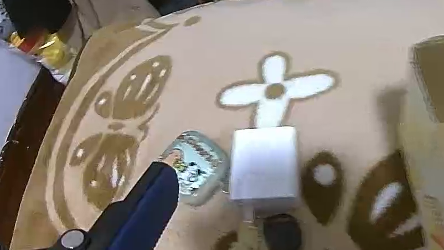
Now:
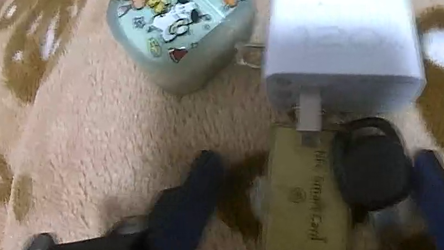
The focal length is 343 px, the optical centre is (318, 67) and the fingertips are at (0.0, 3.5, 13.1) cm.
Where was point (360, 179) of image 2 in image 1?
[275, 242]
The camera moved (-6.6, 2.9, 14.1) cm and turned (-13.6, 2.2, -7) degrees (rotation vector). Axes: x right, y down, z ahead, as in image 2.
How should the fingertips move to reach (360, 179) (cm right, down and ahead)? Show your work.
In image 1: (275, 242)
Lens distortion: too large to triangulate
Depth by eye ≈ 10.8 cm
Right of the camera ≈ 1.4 cm
Down from the camera ≈ 3.7 cm
Offset = (right, down, depth) - fingertips = (1.4, 3.7, 10.8) - (0.0, 3.5, 13.1) = (1.4, 0.2, -2.3) cm
If I closed now, would that point be between the fingertips? yes
